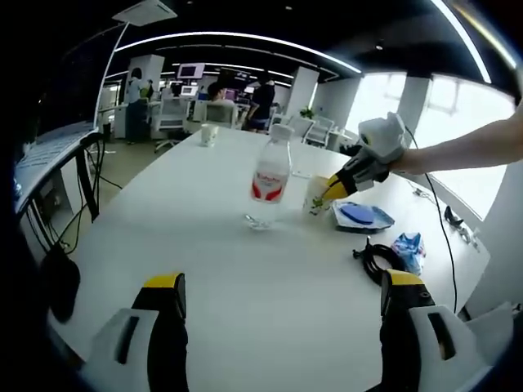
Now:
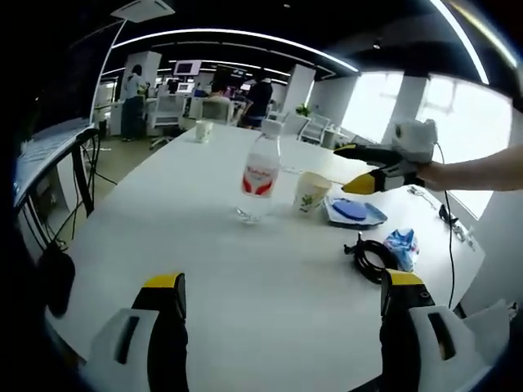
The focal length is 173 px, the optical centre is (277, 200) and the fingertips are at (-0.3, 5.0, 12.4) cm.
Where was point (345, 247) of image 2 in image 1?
[354, 252]
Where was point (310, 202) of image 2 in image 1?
[320, 204]
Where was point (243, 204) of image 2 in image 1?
[252, 210]
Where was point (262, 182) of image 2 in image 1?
[272, 188]
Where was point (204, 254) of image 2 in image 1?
[213, 260]
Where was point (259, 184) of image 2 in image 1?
[269, 190]
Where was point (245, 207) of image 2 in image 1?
[254, 213]
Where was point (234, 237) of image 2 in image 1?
[242, 242]
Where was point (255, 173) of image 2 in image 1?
[265, 179]
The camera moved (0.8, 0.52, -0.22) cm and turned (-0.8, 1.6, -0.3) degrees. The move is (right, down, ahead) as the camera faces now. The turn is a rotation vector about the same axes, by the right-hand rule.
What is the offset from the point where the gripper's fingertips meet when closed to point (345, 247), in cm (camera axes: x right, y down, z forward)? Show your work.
In image 1: (354, 252)
Lens distortion: small
Without the rotation = (354, 252) rotated by (0.8, -1.6, 0.3) degrees = (348, 249)
Shift in x = 348 - 345 = 3 px, too small to triangulate
Estimated depth ≈ 30.4 cm
Right of the camera ≈ 12.9 cm
Down from the camera ≈ 8.9 cm
Offset = (right, down, depth) - fingertips = (12.9, 8.9, 30.4) - (-0.3, 5.0, 12.4) = (13.2, 3.9, 18.0) cm
Would closing now pinch that exact spot? no
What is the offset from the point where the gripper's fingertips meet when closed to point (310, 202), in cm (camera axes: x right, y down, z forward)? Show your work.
In image 1: (320, 204)
Lens distortion: small
Without the rotation = (320, 204) rotated by (0.8, -1.6, 0.3) degrees = (315, 202)
Shift in x = 315 - 310 = 5 px, too small to triangulate
Estimated depth ≈ 34.7 cm
Right of the camera ≈ 6.6 cm
Down from the camera ≈ 0.2 cm
Offset = (right, down, depth) - fingertips = (6.6, 0.2, 34.7) - (-0.3, 5.0, 12.4) = (6.9, -4.8, 22.3) cm
Would closing now pinch that exact spot? no
